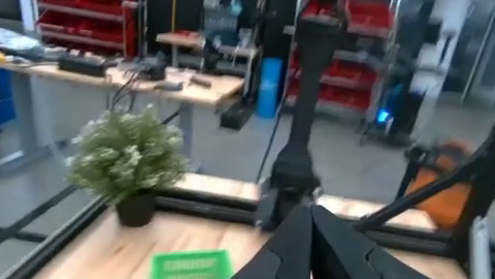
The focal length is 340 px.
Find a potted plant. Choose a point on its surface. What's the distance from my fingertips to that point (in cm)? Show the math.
Where the fingertips would meet: pixel (311, 222), depth ≈ 11.0 cm
Potted plant: pixel (127, 162), depth ≈ 54.0 cm
Ahead = object depth - fingertip depth = 54.0 - 11.0 = 43.0 cm
Right of the fingertips ≈ -25.8 cm
Down from the fingertips ≈ -2.1 cm
Distance = sqrt(ahead^2 + right^2 + down^2) = sqrt(43.0^2 + (-25.8)^2 + (-2.1)^2) = 50.2 cm
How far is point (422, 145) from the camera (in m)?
2.579
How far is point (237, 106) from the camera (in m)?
2.317
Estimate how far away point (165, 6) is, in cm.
409.5
